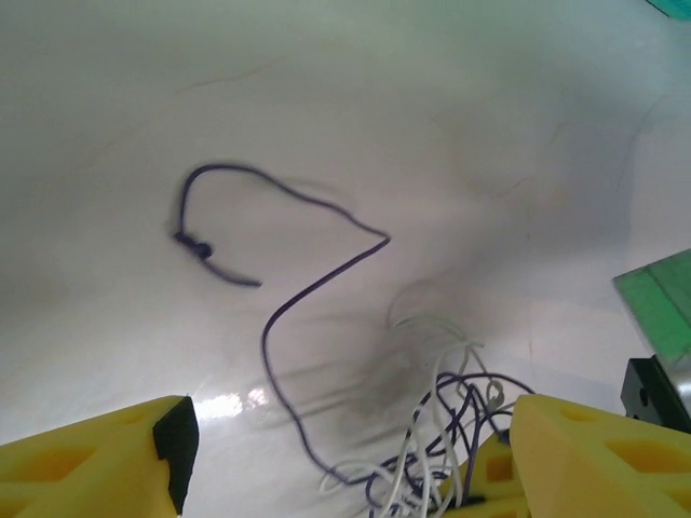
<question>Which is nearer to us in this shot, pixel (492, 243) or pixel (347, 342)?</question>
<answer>pixel (347, 342)</answer>
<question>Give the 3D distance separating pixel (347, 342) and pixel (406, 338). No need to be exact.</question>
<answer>4 centimetres</answer>
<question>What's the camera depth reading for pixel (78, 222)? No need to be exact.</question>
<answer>12 centimetres</answer>
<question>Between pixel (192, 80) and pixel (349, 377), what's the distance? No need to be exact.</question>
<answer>13 centimetres</answer>
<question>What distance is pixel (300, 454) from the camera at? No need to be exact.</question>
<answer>17 centimetres</answer>
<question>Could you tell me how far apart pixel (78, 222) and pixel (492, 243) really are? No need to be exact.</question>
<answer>20 centimetres</answer>
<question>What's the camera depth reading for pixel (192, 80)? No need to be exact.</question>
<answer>13 centimetres</answer>
